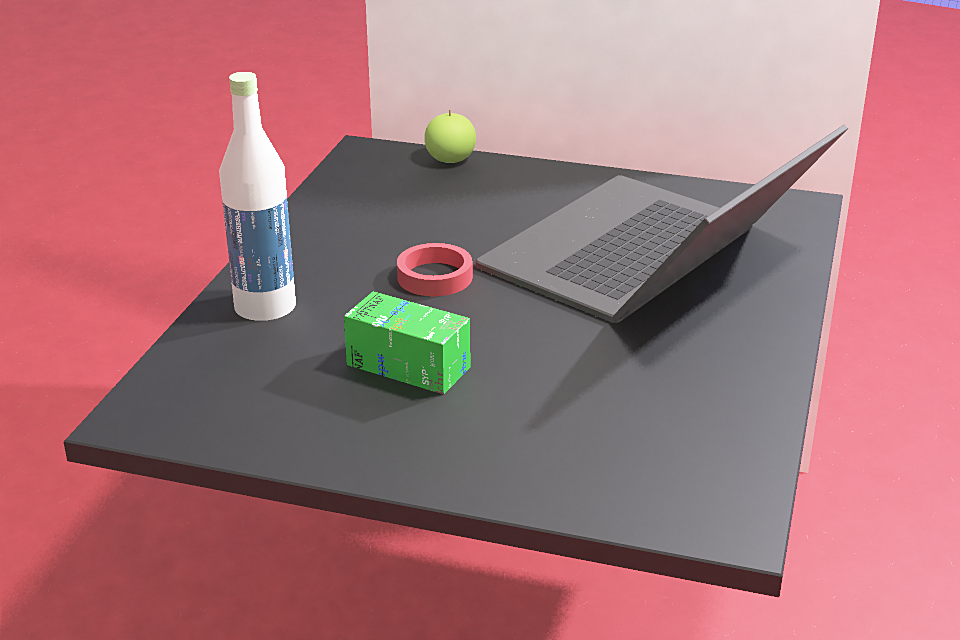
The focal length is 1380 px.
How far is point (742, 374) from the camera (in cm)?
158.8
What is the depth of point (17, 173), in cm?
345.2
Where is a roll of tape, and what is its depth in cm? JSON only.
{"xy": [434, 282], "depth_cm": 173.0}
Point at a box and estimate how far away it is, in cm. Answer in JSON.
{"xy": [407, 342], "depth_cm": 154.3}
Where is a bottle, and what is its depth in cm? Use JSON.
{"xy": [255, 212], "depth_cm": 161.5}
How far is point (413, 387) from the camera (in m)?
1.567
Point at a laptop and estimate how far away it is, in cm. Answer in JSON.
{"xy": [633, 240], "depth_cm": 183.8}
